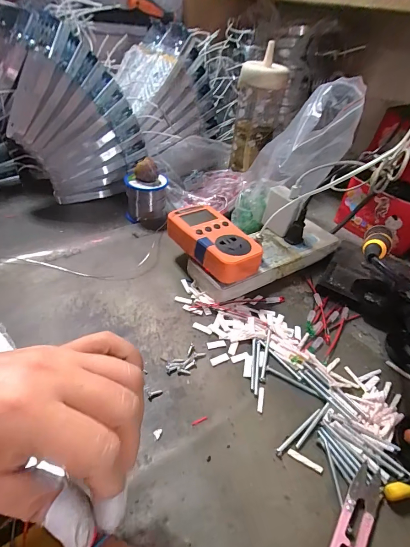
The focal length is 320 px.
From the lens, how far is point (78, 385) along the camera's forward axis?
0.15 meters

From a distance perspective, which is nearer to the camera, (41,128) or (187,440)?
(187,440)

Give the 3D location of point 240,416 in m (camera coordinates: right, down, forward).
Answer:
(0.031, 0.128, 0.289)

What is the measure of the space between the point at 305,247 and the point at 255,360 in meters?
0.20

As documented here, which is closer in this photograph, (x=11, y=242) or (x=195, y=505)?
(x=195, y=505)

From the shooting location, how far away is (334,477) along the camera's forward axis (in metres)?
0.26

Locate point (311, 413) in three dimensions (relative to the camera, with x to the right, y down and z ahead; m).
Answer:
(0.098, 0.129, 0.297)

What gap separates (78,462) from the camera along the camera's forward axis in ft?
0.43

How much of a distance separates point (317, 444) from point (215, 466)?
91mm

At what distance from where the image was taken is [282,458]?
0.874 ft

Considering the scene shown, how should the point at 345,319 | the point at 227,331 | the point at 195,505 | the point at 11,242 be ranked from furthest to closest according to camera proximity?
the point at 11,242 → the point at 345,319 → the point at 227,331 → the point at 195,505

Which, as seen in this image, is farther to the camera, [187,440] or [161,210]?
[161,210]

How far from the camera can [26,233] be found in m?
0.46

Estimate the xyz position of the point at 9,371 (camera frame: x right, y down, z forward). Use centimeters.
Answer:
(-8.5, 4.3, 14.1)

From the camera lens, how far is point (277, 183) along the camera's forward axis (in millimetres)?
457

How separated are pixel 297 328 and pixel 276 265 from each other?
86 millimetres

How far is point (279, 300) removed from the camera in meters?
0.41

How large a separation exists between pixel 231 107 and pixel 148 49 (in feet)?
0.60

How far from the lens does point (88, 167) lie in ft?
1.69

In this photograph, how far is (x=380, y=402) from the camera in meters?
0.31

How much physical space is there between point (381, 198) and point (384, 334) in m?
0.23

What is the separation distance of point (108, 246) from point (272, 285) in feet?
0.77

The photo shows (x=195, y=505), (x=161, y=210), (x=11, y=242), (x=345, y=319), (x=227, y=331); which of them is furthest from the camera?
(x=161, y=210)
